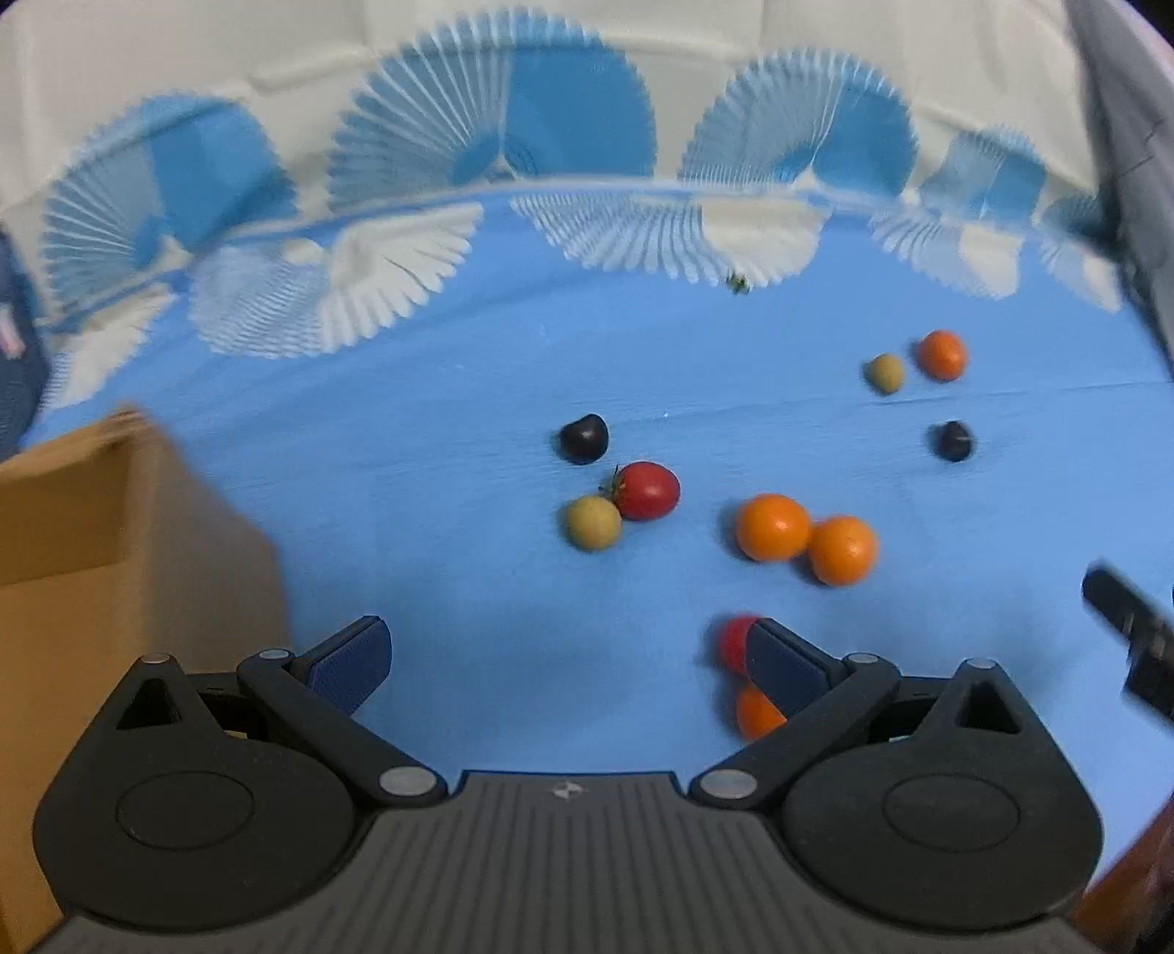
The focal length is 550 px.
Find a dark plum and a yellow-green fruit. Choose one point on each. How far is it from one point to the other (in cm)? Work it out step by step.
Dark plum: pixel (584, 439), depth ≈ 28.4 cm
Yellow-green fruit: pixel (593, 522), depth ≈ 26.3 cm
Offset in the image plane ≈ 4.2 cm
Depth offset = 28.4 - 26.3 = 2.1 cm
Straight-line distance = √(offset in the image plane² + depth offset²) = √(4.2² + 2.1²) = 4.7 cm
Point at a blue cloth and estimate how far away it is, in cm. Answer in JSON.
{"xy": [441, 456], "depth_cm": 29.6}
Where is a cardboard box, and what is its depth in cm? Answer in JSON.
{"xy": [111, 558], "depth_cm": 21.9}
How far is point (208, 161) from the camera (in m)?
0.298
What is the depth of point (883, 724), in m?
0.079
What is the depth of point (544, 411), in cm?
31.0
